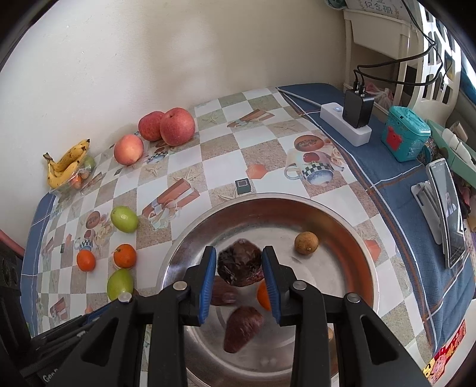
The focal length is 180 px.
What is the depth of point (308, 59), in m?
0.376
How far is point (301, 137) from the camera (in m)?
0.286
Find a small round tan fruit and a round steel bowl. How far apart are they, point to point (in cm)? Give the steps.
Small round tan fruit: pixel (306, 243), depth ≈ 18.3 cm
Round steel bowl: pixel (327, 235), depth ≈ 19.0 cm
Offset in the image plane ≈ 3.0 cm
Depth offset = 19.0 − 18.3 = 0.7 cm
Total distance = √(offset in the image plane² + depth offset²) = √(3.0² + 0.7²) = 3.1 cm
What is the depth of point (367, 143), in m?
0.273
